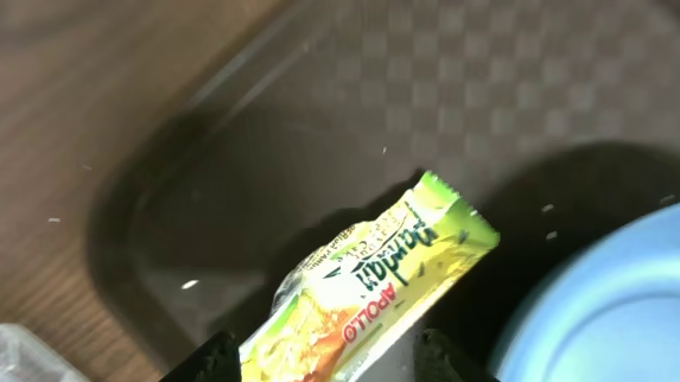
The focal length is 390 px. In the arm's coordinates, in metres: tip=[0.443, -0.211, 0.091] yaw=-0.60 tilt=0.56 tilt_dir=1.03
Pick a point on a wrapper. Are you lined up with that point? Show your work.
Wrapper: pixel (356, 294)
Spot straight below the gripper: (327, 308)
Gap right in the picture ≈ 0.014 m
Gap up in the picture ≈ 0.007 m
Picture right, in the arm's axes = (cos(yaw), sin(yaw)) = (cos(-0.60), sin(-0.60)) = (0.825, -0.565)
Picture up, in the arm's axes = (-sin(yaw), cos(yaw)) = (0.565, 0.825)
Move = gap right × picture right + gap up × picture up = 0.014 × (0.825, -0.565) + 0.007 × (0.565, 0.825) = (0.016, -0.002) m
Target = tip + move = (0.443, -0.211) + (0.016, -0.002) = (0.459, -0.213) m
Distance to move = √(0.016² + (-0.002)²) = 0.016 m
Lined up (within 0.02 m)? 0.016 < 0.02, so yes
